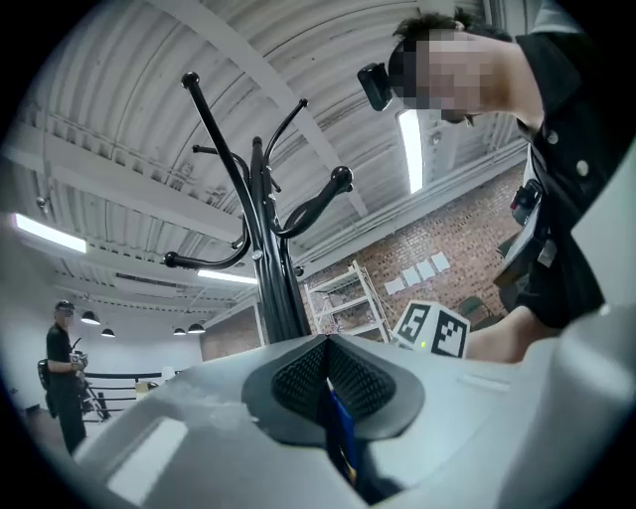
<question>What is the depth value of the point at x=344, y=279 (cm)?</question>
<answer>243.8 cm.</answer>
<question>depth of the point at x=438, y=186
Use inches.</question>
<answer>79.6 in.</answer>
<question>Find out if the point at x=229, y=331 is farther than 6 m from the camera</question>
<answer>No.</answer>
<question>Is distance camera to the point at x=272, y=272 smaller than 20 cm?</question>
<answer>Yes.</answer>
